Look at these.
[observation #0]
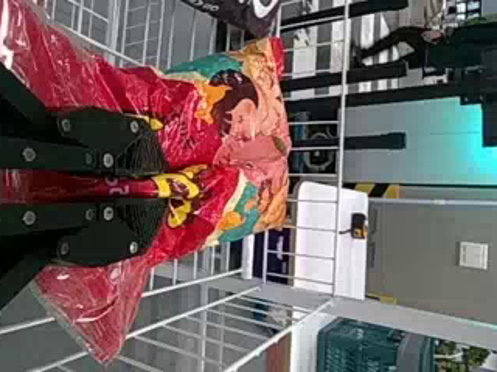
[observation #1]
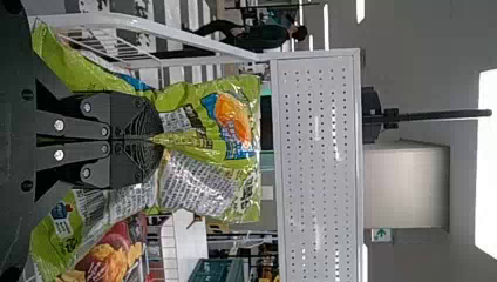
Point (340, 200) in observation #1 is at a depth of 0.6 m.
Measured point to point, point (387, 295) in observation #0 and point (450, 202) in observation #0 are 0.6 m apart.
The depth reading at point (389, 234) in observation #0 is 1.8 m.
